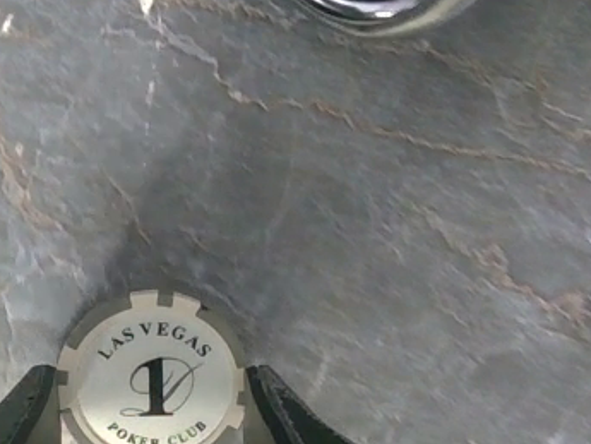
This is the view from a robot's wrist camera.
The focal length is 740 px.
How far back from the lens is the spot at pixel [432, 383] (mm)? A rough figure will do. around 177 millimetres
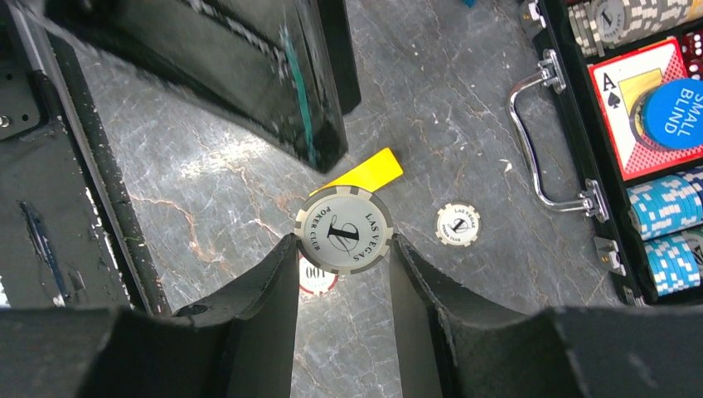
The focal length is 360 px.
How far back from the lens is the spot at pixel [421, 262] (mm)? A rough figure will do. around 109 millimetres
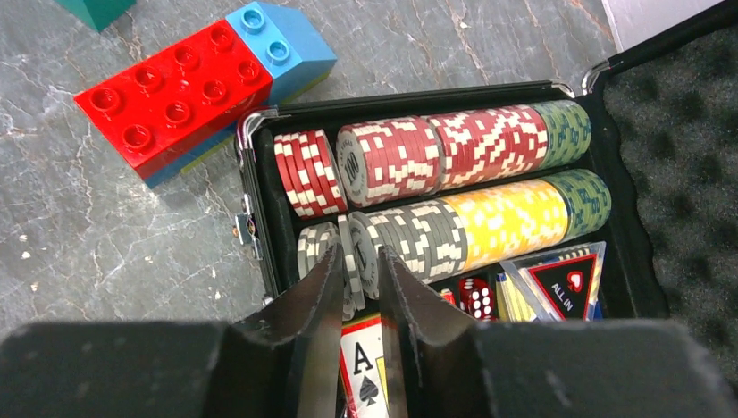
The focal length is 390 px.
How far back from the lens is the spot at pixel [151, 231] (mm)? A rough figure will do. around 175 millimetres
